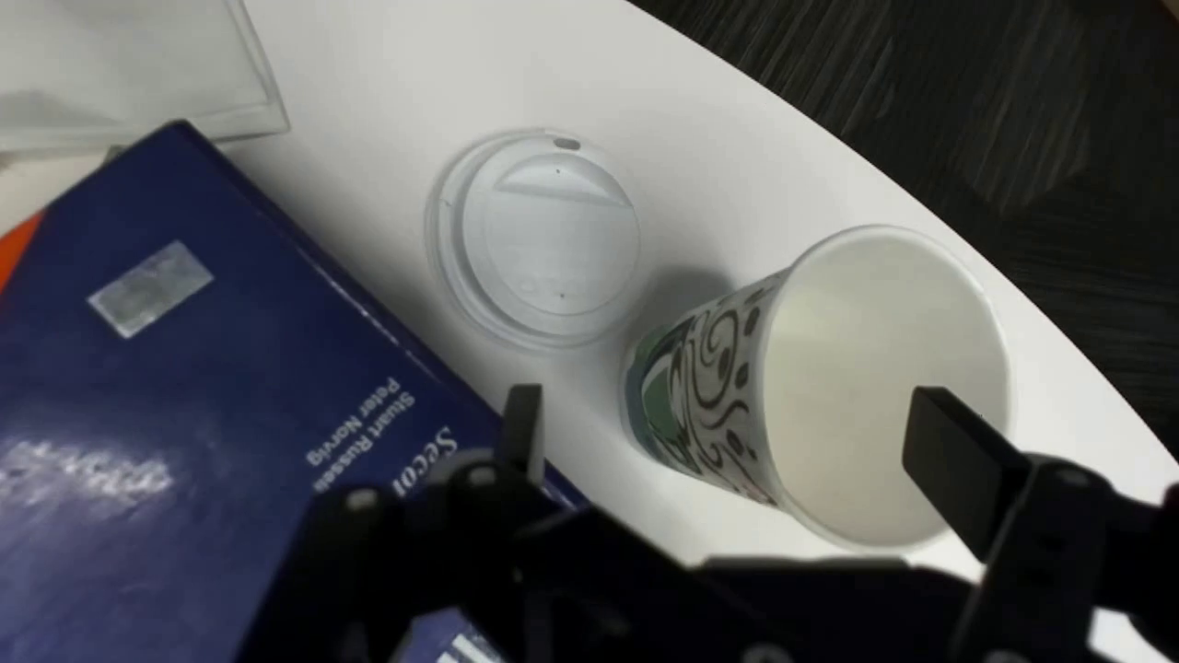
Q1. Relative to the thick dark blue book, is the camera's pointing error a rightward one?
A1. Yes.

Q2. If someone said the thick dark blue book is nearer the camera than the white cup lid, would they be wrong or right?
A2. Right.

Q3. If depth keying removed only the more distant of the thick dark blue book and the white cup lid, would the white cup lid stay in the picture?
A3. No.

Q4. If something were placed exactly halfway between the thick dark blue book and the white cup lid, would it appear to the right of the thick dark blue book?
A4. Yes.

